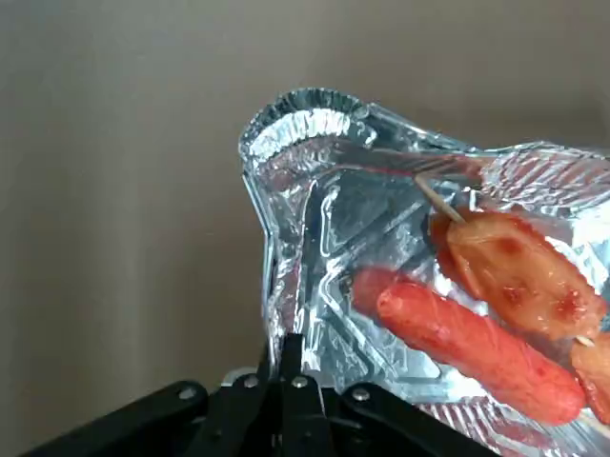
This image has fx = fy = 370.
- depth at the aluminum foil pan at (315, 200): 155 millimeters
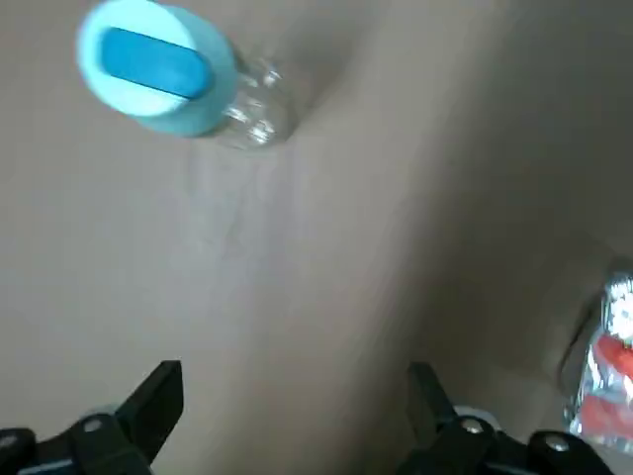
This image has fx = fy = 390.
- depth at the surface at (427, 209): 370 millimeters
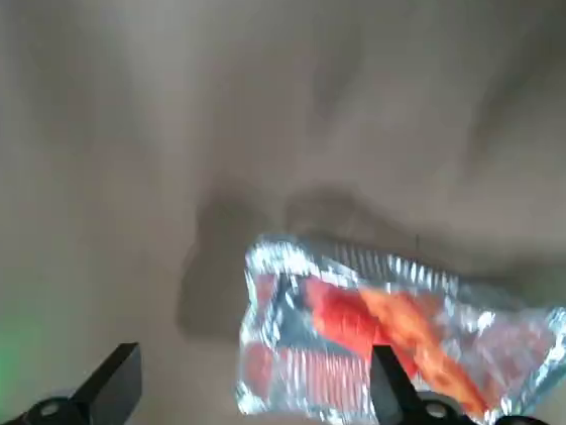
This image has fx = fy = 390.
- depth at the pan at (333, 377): 304 millimeters
